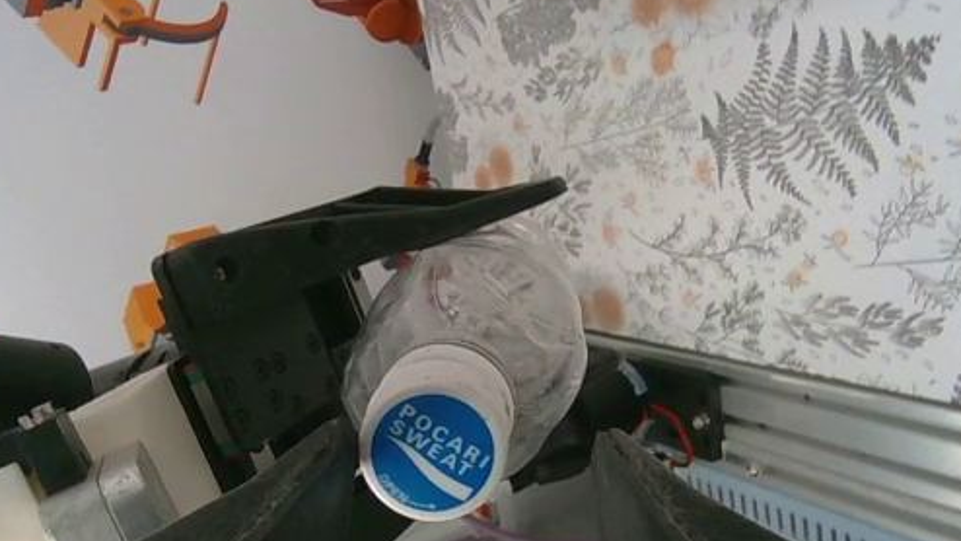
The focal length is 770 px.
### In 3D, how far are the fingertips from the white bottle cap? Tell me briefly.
Looks like 0.8 cm.

